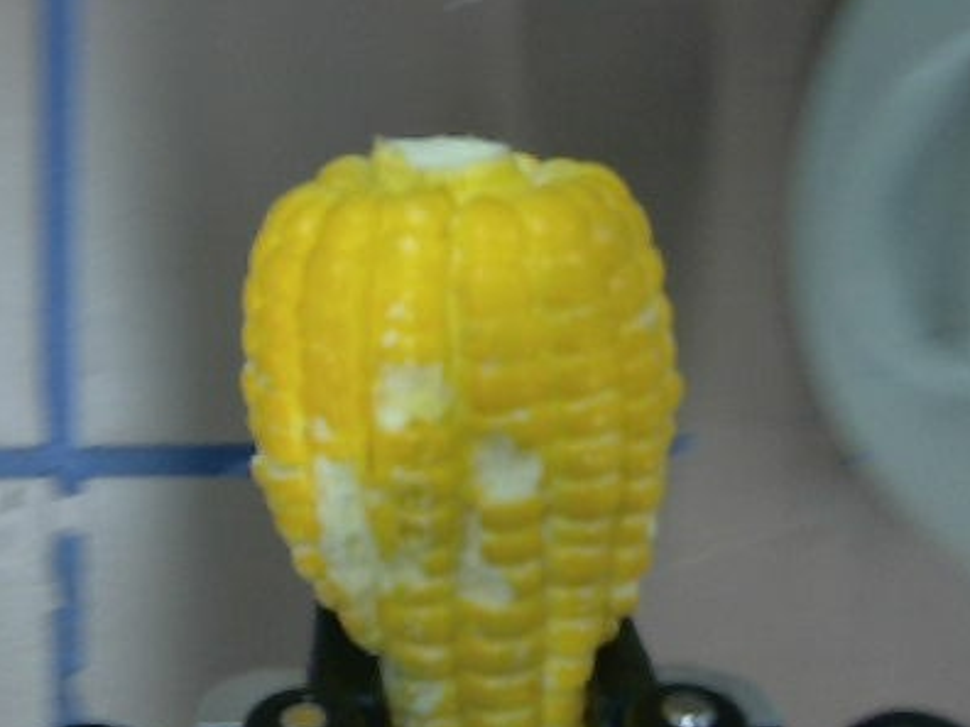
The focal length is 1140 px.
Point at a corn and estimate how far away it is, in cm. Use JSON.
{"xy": [459, 383], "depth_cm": 11.3}
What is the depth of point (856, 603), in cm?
33.9
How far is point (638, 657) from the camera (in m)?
0.132
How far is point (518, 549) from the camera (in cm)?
11.6
